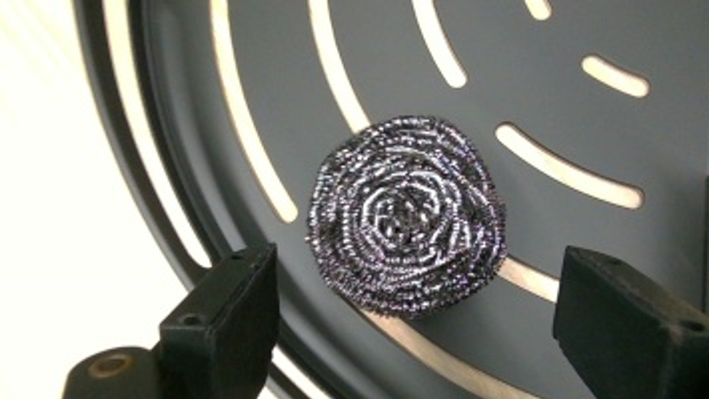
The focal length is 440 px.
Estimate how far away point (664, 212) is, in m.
0.15
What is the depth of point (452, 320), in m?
0.15
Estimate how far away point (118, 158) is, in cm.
16.7
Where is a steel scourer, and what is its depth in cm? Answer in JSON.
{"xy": [406, 228], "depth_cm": 11.9}
